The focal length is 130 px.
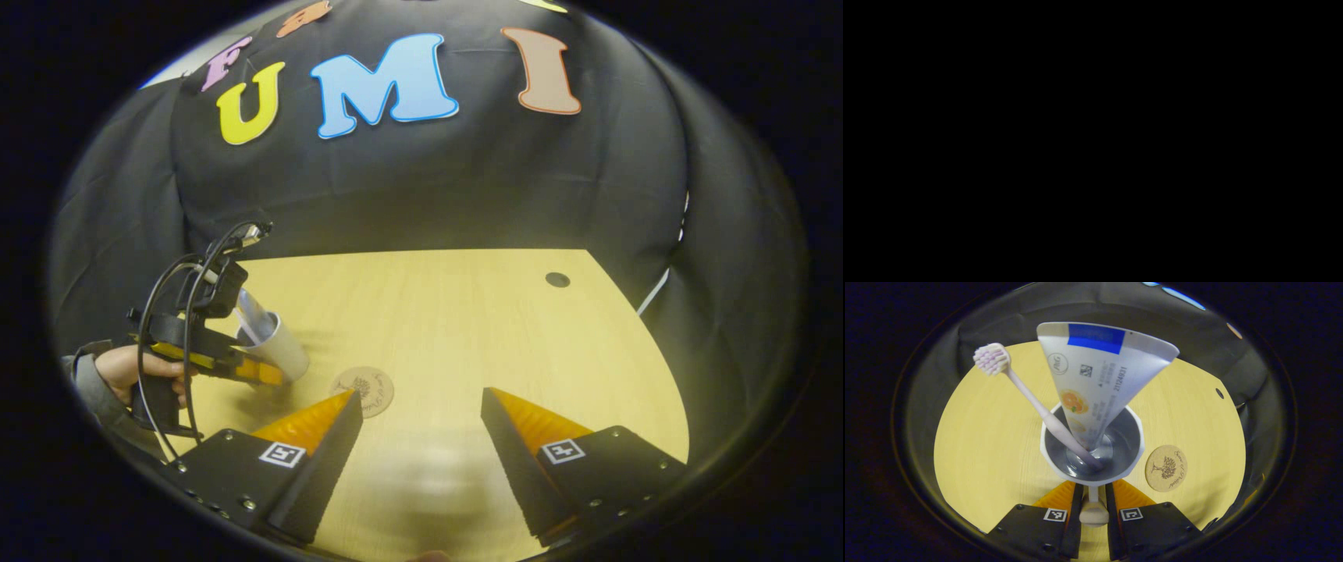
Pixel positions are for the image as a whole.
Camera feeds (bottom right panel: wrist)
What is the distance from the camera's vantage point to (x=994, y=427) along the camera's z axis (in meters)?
0.21

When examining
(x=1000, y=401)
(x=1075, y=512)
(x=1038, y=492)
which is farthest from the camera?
(x=1000, y=401)

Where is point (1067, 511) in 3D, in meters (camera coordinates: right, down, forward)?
(-0.020, 0.076, 0.072)

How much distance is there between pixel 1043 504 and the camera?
3.00 inches

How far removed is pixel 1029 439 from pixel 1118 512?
0.20 metres

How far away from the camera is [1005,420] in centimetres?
21.5

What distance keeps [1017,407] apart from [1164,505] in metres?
0.29

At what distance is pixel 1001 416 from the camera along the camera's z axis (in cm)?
21.7

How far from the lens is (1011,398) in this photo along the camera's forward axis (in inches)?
9.18

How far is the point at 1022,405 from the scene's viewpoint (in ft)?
0.75

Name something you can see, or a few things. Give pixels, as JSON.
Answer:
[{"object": "desk", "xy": [981, 437]}, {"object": "cup", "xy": [1092, 445]}, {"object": "brush", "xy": [1028, 394]}, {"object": "coaster", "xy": [1166, 468]}]

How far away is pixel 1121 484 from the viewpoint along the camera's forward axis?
11.4 cm

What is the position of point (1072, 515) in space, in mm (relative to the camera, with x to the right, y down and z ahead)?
(-16, 75, 67)

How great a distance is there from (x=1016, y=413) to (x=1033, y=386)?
0.263 ft

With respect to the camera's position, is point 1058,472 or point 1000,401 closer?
point 1058,472

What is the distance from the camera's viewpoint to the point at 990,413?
0.712 feet

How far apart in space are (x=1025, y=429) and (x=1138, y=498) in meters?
0.22

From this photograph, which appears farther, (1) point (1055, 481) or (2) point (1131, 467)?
(1) point (1055, 481)
